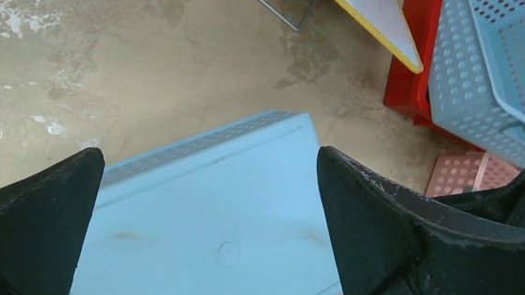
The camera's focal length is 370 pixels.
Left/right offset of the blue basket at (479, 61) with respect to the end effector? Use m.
0.299 right
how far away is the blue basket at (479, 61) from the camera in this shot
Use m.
0.418
